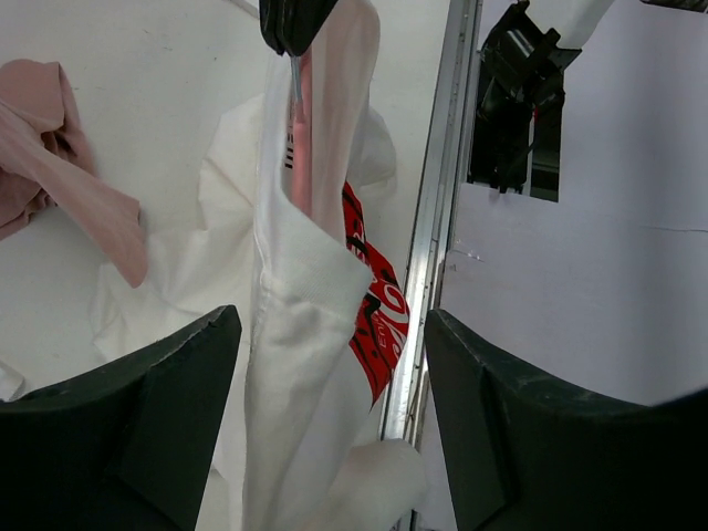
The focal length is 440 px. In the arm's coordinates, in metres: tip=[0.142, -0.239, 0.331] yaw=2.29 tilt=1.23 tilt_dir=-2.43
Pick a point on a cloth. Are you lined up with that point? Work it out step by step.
Cloth: at (48, 168)
Spot straight below the gripper: (330, 318)
Gap right in the picture ~ -0.213 m
Gap up in the picture ~ 0.142 m
Picture right, in the arm's axes = (cos(yaw), sin(yaw)) = (cos(2.29), sin(2.29)) = (-0.659, 0.752)
Picture up, in the arm's axes = (-sin(yaw), cos(yaw)) = (-0.752, -0.659)
Move = gap right * picture right + gap up * picture up = -0.213 * (-0.659, 0.752) + 0.142 * (-0.752, -0.659) = (0.034, -0.254) m
Target = tip + move = (0.142, -0.239) + (0.034, -0.254) = (0.176, -0.493) m
Distance to move = sqrt(0.034**2 + (-0.254)**2) = 0.256 m
Lined up (within 0.02 m)? 0.256 >= 0.02, so no
